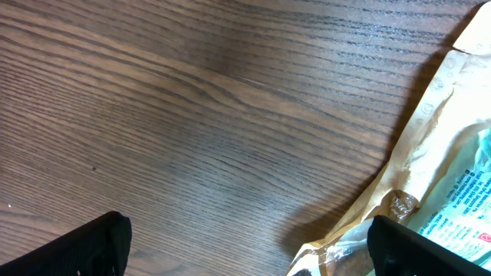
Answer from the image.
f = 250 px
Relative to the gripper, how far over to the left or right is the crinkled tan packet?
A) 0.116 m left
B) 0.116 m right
B
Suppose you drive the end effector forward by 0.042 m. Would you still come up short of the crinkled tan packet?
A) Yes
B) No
A
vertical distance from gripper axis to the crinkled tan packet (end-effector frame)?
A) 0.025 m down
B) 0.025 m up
B
